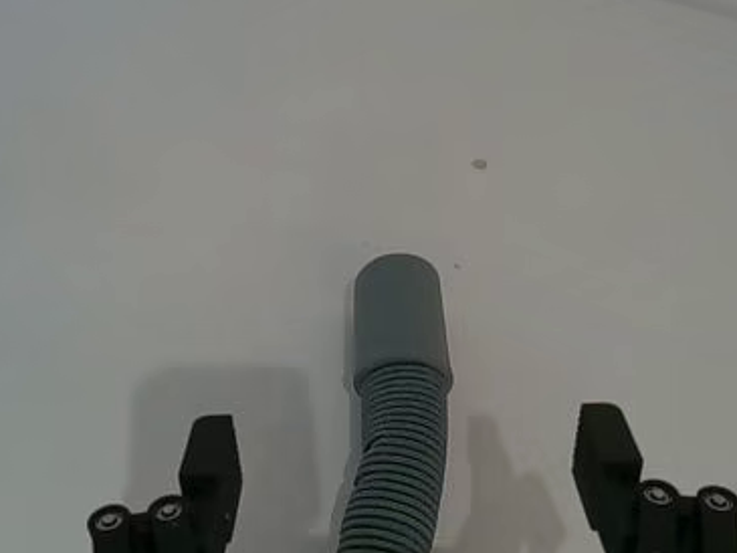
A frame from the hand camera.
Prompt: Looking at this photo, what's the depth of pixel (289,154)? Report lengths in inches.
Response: That's 11.3 inches.

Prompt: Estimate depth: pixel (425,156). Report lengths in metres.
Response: Approximately 0.293 metres.

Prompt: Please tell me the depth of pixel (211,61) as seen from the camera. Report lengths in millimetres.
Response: It's 317 millimetres away.

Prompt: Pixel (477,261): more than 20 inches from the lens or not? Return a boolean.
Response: False

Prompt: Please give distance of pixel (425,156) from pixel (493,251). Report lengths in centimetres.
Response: Around 4.5 centimetres, point to point.

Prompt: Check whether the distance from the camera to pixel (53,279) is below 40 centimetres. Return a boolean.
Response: True

